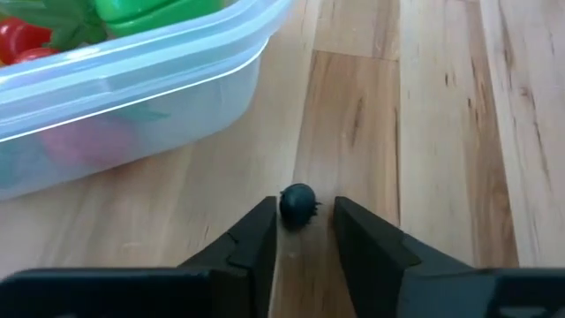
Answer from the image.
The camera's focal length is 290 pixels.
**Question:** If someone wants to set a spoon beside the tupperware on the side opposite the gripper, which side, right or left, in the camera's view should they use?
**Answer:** left

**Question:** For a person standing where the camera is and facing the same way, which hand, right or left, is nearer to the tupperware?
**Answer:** left

